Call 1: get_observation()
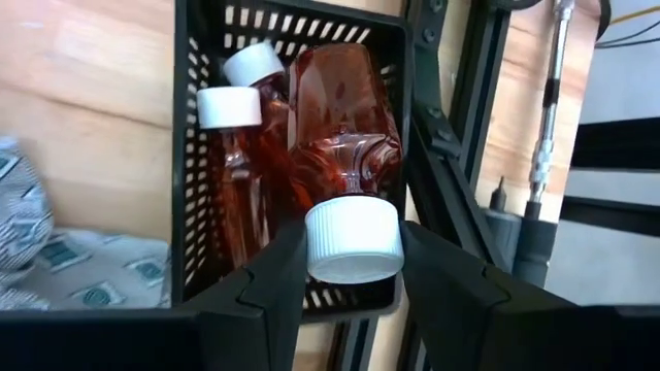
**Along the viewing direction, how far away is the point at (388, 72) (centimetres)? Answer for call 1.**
18.6 cm.

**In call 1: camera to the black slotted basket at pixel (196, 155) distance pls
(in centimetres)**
16.5 cm.

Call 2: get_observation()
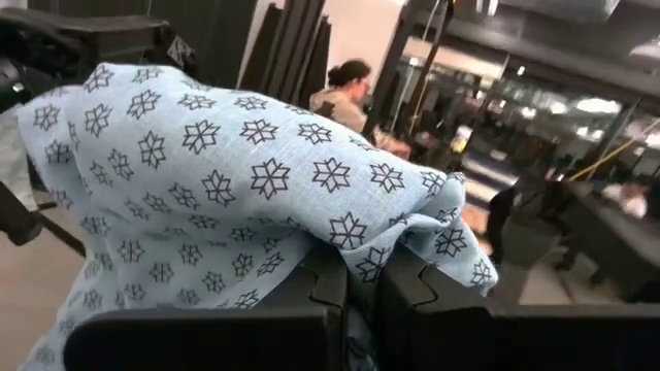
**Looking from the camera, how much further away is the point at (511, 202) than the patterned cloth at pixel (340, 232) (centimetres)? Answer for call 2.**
33.9 cm.

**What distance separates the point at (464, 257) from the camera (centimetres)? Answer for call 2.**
9.7 cm.

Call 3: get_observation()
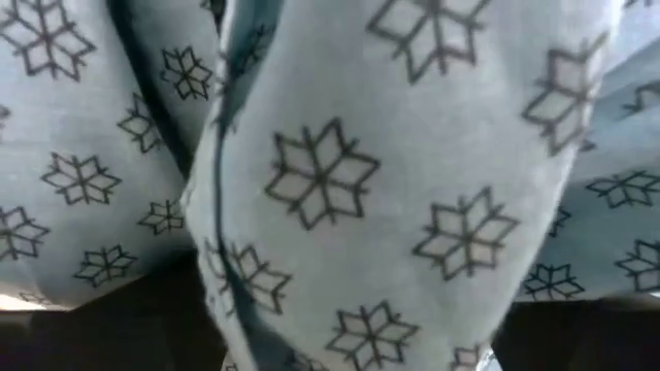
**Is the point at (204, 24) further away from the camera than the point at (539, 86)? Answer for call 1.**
No.

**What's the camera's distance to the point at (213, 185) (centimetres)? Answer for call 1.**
17.5 cm.

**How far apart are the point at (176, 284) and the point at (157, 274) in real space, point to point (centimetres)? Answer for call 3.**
0.8 cm.

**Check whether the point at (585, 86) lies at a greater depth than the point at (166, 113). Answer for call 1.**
Yes.

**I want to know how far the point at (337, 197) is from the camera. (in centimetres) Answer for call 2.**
8.3 cm.

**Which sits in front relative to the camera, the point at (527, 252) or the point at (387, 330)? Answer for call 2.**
The point at (387, 330).

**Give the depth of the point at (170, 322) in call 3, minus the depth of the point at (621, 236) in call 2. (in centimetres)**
-21.4 cm.

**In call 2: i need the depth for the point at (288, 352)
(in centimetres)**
3.6 cm.

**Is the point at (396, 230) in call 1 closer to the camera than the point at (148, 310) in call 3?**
No.

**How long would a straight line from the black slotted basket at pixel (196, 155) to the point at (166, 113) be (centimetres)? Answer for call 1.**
4.9 cm.

